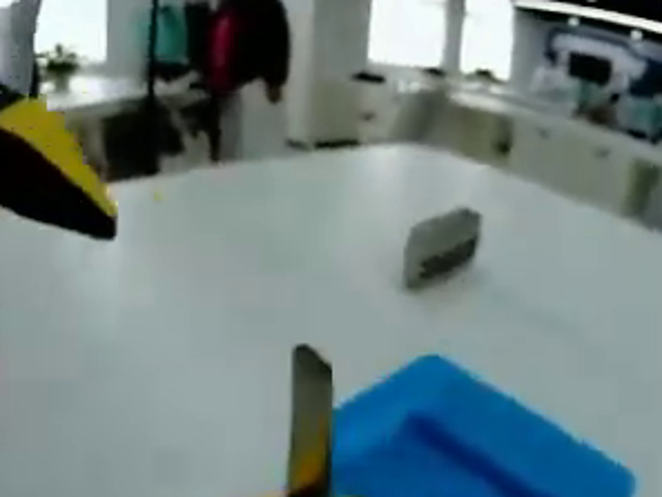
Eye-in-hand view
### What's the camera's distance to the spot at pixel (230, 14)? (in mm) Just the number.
2283

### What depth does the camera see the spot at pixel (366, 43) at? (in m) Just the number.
4.13

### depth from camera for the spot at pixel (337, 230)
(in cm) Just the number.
65

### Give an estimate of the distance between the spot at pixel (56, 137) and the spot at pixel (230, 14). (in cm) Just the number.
248

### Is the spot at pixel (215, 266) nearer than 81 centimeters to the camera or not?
yes

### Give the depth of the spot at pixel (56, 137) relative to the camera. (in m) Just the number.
0.17

